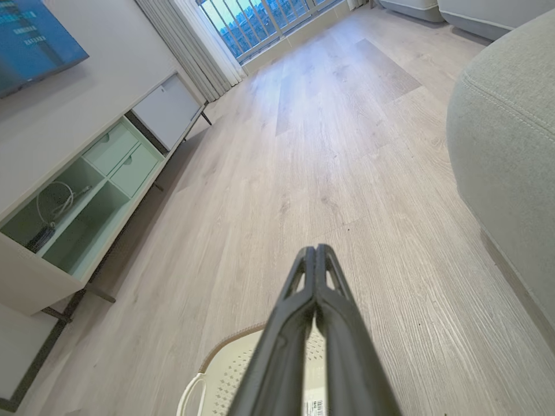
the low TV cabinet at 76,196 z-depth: 1.52 metres
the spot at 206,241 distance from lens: 1.25 metres
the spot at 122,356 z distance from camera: 1.02 metres
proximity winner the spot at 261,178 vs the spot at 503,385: the spot at 503,385
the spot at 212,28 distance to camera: 3.51 metres
